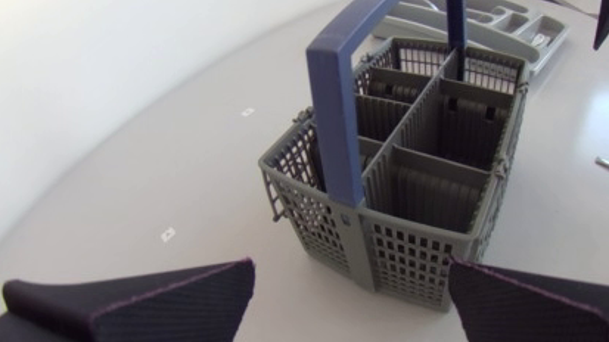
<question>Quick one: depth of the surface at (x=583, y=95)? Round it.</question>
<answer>around 36 cm</answer>
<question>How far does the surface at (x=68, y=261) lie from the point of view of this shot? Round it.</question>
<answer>around 39 cm</answer>
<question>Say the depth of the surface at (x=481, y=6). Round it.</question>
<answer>around 62 cm</answer>
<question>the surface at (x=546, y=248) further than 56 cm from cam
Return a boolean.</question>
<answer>false</answer>
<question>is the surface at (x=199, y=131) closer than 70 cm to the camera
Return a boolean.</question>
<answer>true</answer>
